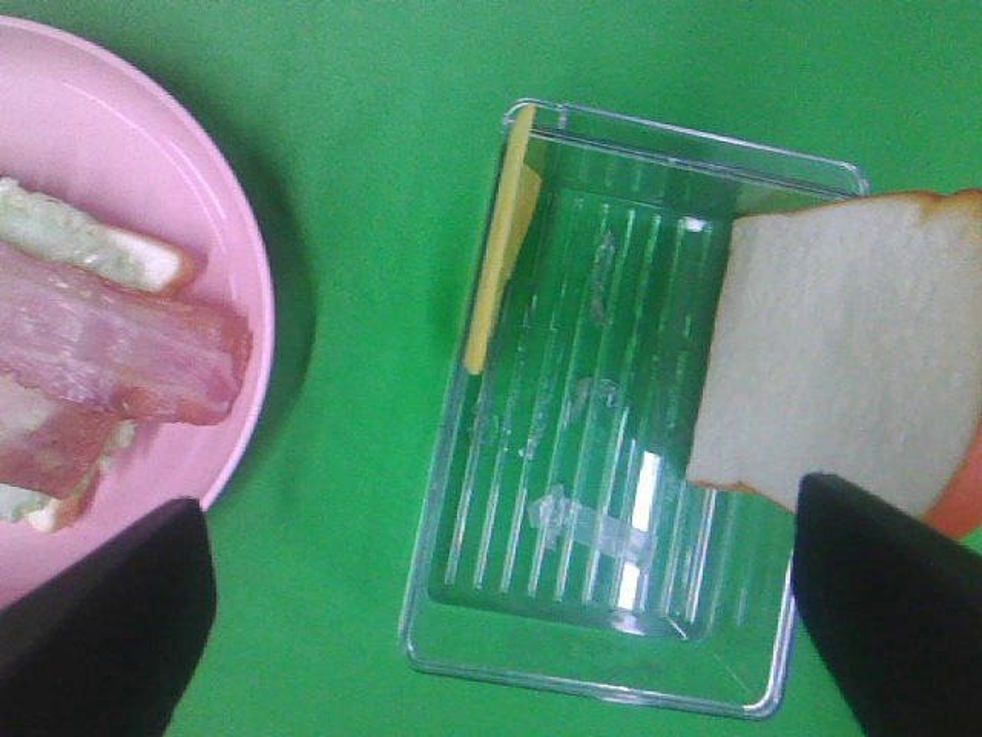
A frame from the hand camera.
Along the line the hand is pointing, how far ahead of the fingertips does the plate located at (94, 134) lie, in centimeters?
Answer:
19.5
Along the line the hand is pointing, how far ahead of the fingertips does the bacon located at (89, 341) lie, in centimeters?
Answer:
15.0
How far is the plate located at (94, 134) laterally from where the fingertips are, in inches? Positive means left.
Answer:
5.6
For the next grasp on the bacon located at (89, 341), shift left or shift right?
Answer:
left
